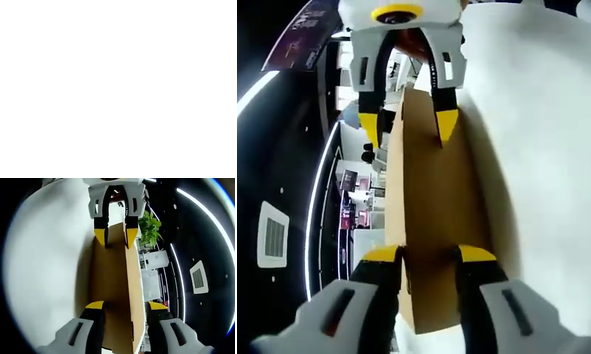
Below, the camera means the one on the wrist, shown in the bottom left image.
Determine the additional camera distance of the green plant at (150, 229) over the box at (115, 277). Use a full sentence.
Answer:
The additional distance from the camera to the green plant at (150, 229), beyond the box at (115, 277), is 47 cm.
Is pixel (61, 292) set back farther from the camera than pixel (165, 258)? (Y/N)
Answer:
N
What's the extra depth of pixel (186, 266) beyond pixel (96, 264)? Use a full sentence.
Answer:
The offset in depth of pixel (186, 266) relative to pixel (96, 264) is 278 cm.
What's the distance to pixel (94, 291) from the camera position? Tell me briefly.
Answer:
Pixel (94, 291) sits 14 cm from the camera.
What's the distance to pixel (58, 264) from the camera position? Tell me briefly.
Answer:
Looking through the camera, pixel (58, 264) is about 10 cm away.
What distance separates pixel (90, 238) from the camera? Tell me briefly.
Answer:
Pixel (90, 238) appears at a camera distance of 20 cm.
